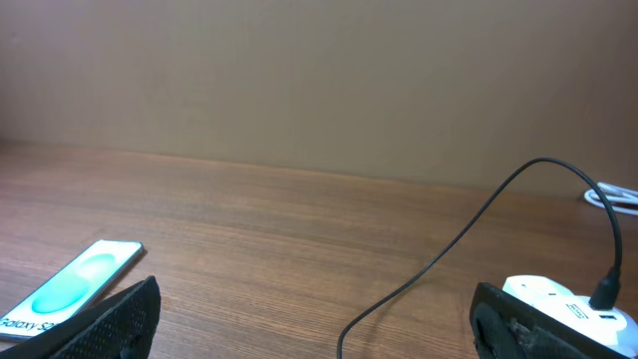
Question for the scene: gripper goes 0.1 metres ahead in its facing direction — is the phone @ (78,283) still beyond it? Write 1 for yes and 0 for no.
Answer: 1
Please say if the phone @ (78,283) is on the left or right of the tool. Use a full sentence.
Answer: To reach the phone @ (78,283), the hand has to go left.
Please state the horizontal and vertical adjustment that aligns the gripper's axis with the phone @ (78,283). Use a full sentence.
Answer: The alignment correction needed for the phone @ (78,283) in the gripper's frame is 0.260 metres to the left and 0.178 metres down.
